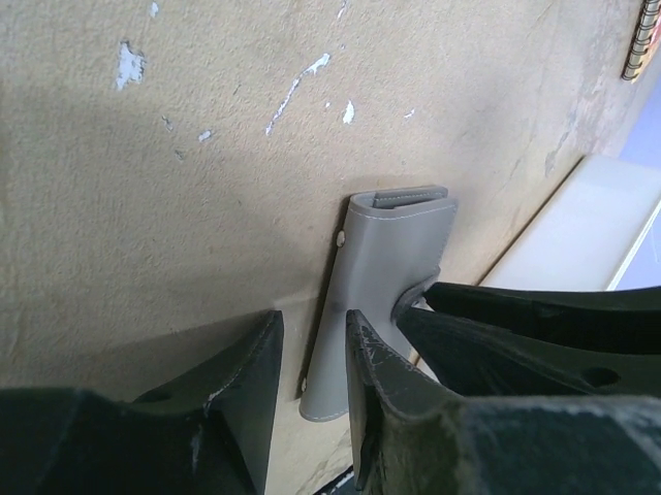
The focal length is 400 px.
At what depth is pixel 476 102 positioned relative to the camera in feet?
0.643

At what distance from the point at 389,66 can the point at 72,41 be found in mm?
97

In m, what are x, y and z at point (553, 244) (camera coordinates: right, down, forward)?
(0.183, -0.005, 0.336)

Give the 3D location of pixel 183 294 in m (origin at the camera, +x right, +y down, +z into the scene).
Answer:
(-0.044, 0.012, 0.115)

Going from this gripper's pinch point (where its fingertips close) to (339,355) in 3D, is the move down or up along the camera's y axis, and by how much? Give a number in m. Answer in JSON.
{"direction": "down", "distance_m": 0.020}

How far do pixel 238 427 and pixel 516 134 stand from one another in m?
0.247

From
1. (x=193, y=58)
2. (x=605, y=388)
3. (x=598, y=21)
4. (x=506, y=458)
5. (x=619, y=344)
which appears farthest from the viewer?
(x=598, y=21)

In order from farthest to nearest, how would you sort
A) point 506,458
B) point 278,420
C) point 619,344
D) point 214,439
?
point 278,420
point 619,344
point 214,439
point 506,458

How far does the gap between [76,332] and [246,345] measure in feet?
0.134

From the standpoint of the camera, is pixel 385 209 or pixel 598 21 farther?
pixel 598 21

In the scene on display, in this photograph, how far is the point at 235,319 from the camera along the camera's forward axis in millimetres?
136

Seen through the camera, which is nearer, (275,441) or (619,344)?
(619,344)

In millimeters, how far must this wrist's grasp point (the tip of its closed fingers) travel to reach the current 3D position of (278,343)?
19

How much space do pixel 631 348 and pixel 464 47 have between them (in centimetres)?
13.4

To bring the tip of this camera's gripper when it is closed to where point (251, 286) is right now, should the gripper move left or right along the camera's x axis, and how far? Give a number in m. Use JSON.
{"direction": "left", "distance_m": 0.020}

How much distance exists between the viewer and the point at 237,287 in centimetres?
13.0

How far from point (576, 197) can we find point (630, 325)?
26.8 centimetres

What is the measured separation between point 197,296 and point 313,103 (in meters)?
0.067

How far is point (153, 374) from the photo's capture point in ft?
0.392

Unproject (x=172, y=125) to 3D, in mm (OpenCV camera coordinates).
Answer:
(-38, -29, 92)

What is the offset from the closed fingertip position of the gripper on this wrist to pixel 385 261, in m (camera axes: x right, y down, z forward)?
(0.029, -0.021, 0.019)

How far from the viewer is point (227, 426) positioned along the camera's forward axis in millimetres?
69

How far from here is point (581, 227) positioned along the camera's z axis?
1.122ft

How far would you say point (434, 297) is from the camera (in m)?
0.194

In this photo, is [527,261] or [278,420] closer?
[278,420]

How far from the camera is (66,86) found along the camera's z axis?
7.5cm

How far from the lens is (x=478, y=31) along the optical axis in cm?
17.1
